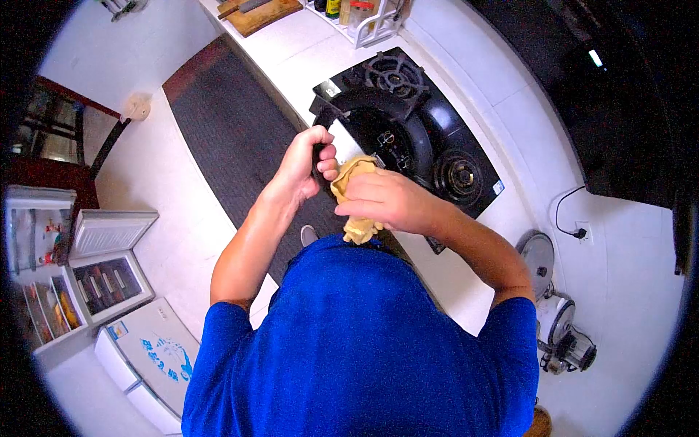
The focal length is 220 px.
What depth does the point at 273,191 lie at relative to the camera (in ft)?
0.96

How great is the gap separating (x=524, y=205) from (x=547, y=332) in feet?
2.14

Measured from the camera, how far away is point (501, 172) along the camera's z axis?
768 millimetres

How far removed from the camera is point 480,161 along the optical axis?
29.26 inches

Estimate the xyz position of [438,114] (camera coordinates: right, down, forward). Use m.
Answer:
(0.336, -0.384, 0.718)

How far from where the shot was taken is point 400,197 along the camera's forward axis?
0.28m

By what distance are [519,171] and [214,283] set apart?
104.6 cm

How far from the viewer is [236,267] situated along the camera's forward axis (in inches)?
12.15

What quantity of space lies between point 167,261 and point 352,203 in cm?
204.5

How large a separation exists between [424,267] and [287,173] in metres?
0.63

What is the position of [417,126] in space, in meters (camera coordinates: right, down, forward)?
(0.238, -0.315, 0.698)

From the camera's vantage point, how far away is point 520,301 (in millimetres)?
262

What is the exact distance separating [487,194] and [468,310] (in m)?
0.47

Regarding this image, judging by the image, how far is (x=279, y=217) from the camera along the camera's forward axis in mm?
315

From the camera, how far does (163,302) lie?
139.9 centimetres

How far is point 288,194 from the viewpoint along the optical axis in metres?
0.30

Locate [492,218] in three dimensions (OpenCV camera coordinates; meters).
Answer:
(0.578, -0.002, 0.761)
